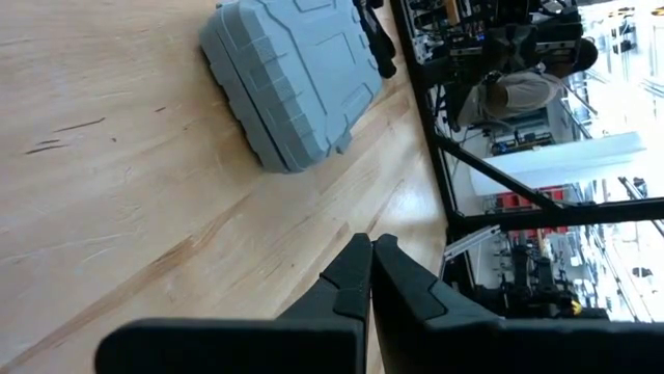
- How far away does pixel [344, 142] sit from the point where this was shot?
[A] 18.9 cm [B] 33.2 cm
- [B]
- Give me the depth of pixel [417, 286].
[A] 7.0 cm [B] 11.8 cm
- [A]
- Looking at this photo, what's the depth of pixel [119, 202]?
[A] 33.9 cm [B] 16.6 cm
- [B]
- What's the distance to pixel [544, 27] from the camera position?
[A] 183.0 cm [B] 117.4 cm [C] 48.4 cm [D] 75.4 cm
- [C]
